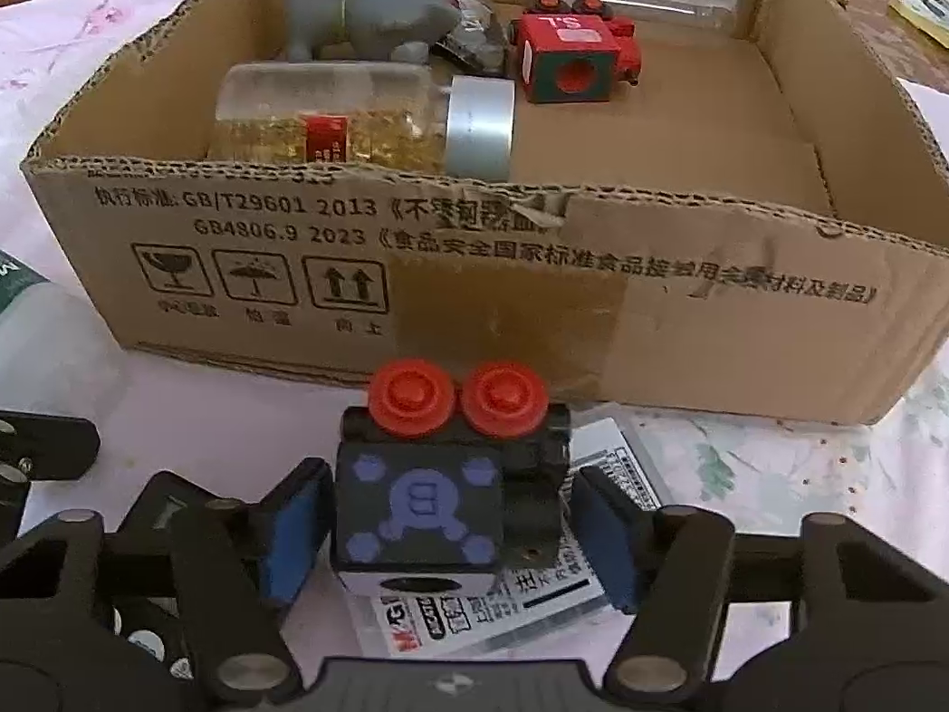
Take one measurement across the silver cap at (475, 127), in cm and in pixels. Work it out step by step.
Actual span ≈ 1.9 cm
Edges: (446, 125), (511, 131)
Span in pixels = √((511 - 446)² + (131 - 125)²) = 65 px
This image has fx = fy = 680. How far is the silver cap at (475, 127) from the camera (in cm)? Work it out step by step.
Depth = focal length · actual span / span in pixels = 680 · 1.9 / 65 = 19.9 cm
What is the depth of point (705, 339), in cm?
15.7
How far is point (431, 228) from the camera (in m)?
0.142
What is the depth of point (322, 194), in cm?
13.7
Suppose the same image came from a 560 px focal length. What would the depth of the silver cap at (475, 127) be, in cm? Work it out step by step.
Depth = focal length · actual span / span in pixels = 560 · 1.9 / 65 = 16.4 cm
